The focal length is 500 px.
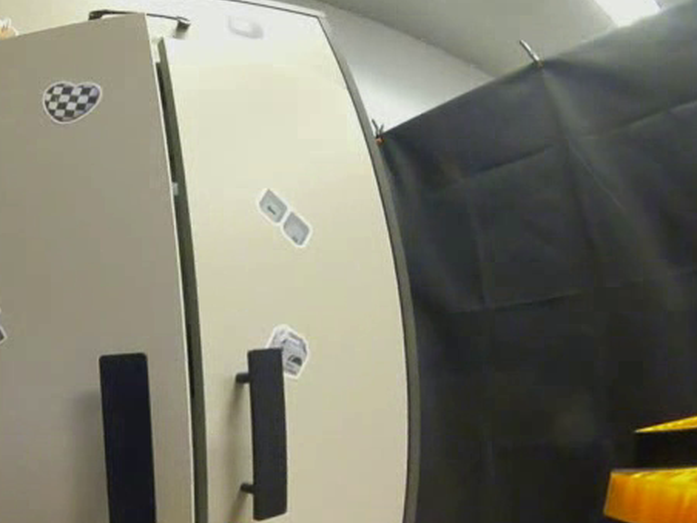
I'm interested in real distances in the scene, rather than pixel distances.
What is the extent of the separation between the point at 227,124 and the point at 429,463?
1275 mm

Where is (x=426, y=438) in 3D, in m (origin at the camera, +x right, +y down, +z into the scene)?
(0.265, 0.541, 1.343)

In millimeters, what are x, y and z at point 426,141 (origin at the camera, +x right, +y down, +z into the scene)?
(271, -408, 1504)

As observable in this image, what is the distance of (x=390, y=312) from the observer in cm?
47.3

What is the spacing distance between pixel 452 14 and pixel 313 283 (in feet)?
9.08

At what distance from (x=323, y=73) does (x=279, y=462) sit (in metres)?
0.52

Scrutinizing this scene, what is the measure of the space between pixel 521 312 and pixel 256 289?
1099 millimetres

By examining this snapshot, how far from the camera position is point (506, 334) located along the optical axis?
1.28m

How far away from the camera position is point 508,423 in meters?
1.23

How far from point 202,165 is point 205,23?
35.9cm

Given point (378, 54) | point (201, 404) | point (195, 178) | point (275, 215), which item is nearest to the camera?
point (201, 404)

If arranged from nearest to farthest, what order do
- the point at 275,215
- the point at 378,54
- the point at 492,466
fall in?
the point at 275,215
the point at 492,466
the point at 378,54

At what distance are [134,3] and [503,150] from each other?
1.08 m

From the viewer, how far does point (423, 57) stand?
268.1cm

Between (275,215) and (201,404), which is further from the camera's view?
(275,215)

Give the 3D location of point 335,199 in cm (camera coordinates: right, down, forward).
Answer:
(-1.0, -6.0, 43.7)

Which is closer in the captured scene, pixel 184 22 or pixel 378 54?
pixel 184 22

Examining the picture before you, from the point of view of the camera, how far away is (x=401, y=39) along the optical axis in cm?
262.6

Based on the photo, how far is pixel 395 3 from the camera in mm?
2410

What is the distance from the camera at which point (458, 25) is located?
261.6 centimetres

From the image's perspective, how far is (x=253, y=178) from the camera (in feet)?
1.13

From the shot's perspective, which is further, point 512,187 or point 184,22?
point 512,187

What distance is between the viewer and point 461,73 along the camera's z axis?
9.512 ft
